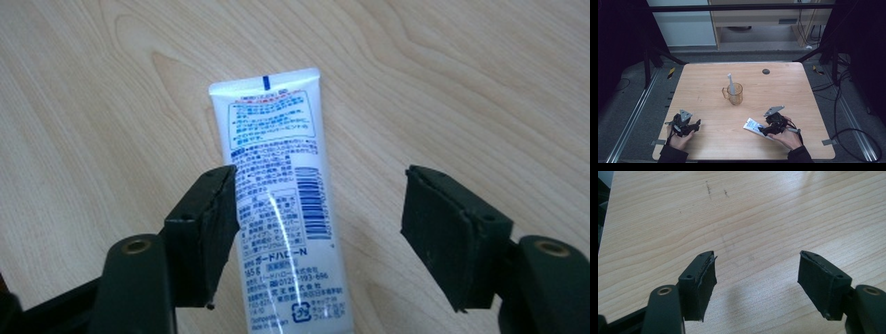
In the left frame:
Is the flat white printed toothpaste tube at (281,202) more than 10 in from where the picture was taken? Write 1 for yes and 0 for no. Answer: 0
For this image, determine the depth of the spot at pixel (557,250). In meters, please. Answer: 0.06 m
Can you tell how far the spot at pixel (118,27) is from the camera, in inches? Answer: 8 in
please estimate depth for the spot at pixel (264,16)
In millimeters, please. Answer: 193 mm
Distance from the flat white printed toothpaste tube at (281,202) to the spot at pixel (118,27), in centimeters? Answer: 17 cm
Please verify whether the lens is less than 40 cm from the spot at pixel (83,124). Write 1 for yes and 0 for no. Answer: 1
